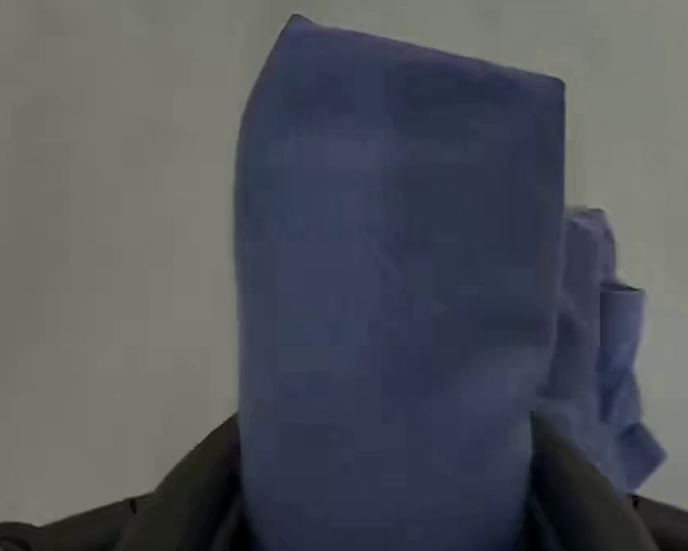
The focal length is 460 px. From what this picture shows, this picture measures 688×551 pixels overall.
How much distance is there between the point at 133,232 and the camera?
193 mm

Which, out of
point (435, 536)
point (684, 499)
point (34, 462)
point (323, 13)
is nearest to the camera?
point (435, 536)

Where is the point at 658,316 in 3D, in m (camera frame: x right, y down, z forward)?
(0.173, 0.030, 0.217)

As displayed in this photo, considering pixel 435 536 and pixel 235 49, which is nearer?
pixel 435 536

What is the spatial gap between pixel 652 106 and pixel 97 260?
1.207 feet

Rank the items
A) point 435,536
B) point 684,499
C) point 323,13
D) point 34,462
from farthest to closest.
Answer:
point 323,13 > point 684,499 > point 34,462 > point 435,536

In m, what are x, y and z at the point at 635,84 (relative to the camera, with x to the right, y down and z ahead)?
(0.219, -0.137, 0.276)

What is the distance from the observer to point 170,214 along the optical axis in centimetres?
19.8

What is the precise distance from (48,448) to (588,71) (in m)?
0.383

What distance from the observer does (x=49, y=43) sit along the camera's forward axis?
21.3cm

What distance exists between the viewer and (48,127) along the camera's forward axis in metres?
0.200

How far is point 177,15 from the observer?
0.757ft

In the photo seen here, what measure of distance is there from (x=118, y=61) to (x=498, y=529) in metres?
0.264

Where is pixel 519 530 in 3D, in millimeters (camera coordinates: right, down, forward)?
(30, 48, 73)

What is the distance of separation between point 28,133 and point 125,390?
0.141 m

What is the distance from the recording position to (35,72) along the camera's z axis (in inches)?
8.16

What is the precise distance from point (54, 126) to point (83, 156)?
0.029 metres

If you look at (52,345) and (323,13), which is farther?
(323,13)

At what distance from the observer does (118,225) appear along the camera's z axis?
7.58 inches

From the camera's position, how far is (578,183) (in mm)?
236

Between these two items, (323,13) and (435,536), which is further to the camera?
(323,13)

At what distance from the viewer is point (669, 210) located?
0.796ft

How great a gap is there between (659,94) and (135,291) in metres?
0.374
